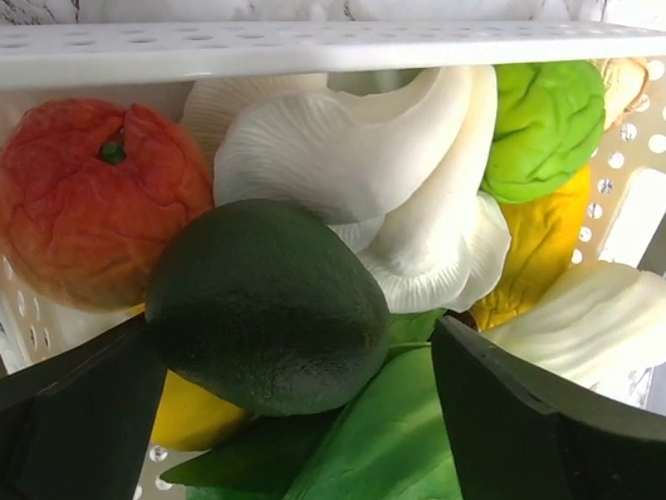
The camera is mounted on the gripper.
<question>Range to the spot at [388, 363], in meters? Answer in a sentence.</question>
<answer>The distance between the lens and the spot at [388, 363] is 0.174 meters.</answer>
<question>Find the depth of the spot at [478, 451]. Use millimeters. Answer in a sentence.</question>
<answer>The spot at [478, 451] sits 105 millimeters from the camera.</answer>
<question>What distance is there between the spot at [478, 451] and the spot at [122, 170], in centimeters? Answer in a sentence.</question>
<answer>Going straight from the spot at [478, 451] to the spot at [122, 170] covers 10.8 centimeters.</answer>
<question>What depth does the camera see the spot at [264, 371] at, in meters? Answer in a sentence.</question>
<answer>The z-distance from the camera to the spot at [264, 371] is 0.120 meters.</answer>
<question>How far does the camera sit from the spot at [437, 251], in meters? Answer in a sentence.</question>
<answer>The camera sees the spot at [437, 251] at a depth of 0.165 meters.</answer>
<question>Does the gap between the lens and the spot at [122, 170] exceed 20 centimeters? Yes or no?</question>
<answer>No</answer>
